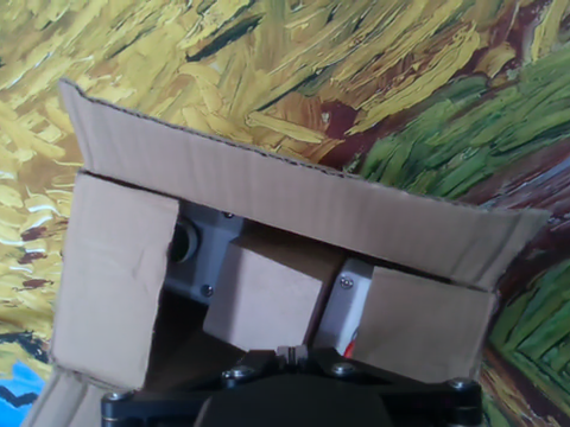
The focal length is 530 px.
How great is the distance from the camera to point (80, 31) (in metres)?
0.407

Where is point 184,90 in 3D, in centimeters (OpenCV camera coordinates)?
(-7.4, -9.1, 39.8)

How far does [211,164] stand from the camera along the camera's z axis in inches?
9.49

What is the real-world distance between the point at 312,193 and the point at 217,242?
10.5cm

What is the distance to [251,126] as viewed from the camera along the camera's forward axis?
1.284 ft

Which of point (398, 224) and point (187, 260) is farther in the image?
point (187, 260)

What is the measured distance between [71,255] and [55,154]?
0.595ft

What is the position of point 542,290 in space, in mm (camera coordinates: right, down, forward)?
(178, 53, 368)

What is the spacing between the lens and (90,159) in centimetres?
26.4

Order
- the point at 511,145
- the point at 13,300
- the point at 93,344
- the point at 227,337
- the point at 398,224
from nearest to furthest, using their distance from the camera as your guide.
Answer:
the point at 398,224
the point at 93,344
the point at 227,337
the point at 511,145
the point at 13,300

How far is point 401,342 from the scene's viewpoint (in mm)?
228

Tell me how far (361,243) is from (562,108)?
0.659ft

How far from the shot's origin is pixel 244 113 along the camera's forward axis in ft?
1.283

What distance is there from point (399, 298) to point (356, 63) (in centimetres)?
19.6

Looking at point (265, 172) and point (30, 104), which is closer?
point (265, 172)

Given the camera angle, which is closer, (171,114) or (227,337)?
(227,337)

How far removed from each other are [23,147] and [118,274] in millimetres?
219

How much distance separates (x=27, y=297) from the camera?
441 millimetres

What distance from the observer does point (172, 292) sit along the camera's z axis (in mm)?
335

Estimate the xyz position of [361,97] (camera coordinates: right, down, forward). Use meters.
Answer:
(0.054, -0.081, 0.374)

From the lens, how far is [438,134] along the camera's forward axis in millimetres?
367

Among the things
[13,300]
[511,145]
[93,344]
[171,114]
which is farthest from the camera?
[13,300]

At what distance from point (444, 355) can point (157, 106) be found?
0.915 feet
